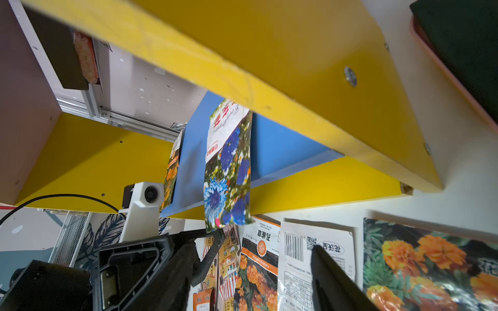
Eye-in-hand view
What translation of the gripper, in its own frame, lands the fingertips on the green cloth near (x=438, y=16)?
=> 179 millimetres right, 123 millimetres up, 143 millimetres forward
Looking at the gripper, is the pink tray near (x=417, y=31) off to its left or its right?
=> right
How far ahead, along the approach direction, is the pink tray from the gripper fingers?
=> 154 millimetres
